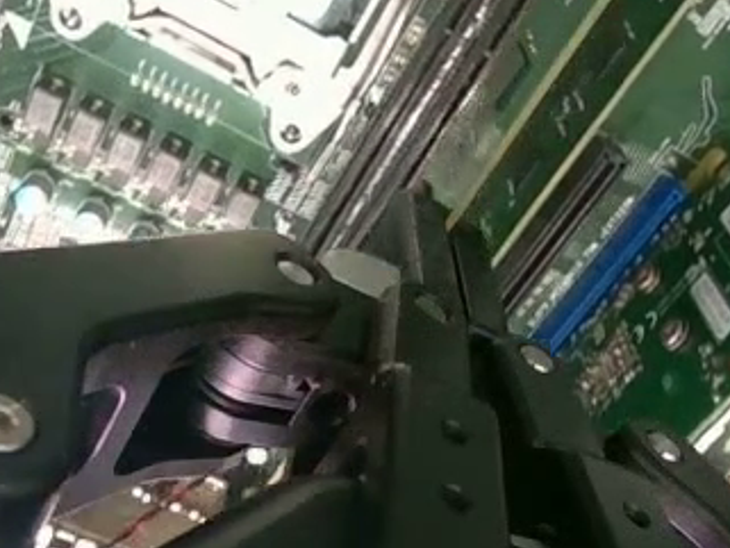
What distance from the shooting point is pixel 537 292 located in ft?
0.782

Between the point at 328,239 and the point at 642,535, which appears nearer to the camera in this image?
the point at 642,535

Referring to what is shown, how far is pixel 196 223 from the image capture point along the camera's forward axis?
23.2cm

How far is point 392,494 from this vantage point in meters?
0.082

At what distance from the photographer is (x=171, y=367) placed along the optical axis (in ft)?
0.368

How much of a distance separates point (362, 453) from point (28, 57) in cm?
15.5

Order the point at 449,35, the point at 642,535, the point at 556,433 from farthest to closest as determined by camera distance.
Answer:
the point at 449,35 → the point at 556,433 → the point at 642,535

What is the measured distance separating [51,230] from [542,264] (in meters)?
0.127

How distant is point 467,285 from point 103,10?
0.358 ft

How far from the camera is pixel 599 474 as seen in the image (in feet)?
0.335

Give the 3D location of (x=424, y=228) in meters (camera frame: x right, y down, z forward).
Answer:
(0.010, -0.008, 0.158)

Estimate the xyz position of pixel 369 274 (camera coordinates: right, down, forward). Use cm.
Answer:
(0.1, 0.0, 14.2)

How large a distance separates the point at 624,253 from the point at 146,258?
0.485 feet

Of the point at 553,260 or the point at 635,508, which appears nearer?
the point at 635,508

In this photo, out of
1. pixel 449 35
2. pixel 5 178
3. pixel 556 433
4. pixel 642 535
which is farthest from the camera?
pixel 5 178

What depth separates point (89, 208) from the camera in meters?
0.225

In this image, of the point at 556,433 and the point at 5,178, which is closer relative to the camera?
the point at 556,433

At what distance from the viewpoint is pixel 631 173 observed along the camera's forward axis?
221mm

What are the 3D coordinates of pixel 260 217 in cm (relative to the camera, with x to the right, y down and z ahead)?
(-2.7, -1.4, 23.0)

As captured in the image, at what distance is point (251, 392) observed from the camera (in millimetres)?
115

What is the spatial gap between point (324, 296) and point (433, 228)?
43mm

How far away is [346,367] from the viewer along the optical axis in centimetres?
11.9

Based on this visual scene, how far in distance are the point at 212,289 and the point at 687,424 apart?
109mm
